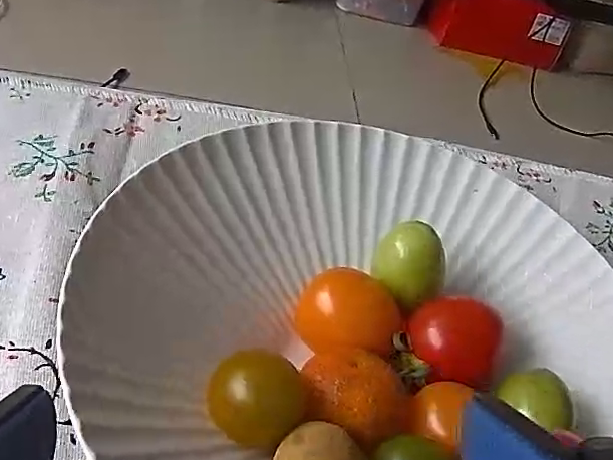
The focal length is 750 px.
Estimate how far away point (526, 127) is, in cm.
108.1
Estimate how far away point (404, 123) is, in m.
1.01
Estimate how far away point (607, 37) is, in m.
1.21
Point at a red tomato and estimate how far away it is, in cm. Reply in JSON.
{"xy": [456, 336], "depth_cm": 23.7}
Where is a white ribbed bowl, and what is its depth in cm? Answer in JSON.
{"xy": [194, 263], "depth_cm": 25.0}
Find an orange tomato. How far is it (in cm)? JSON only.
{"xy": [344, 309], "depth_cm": 24.3}
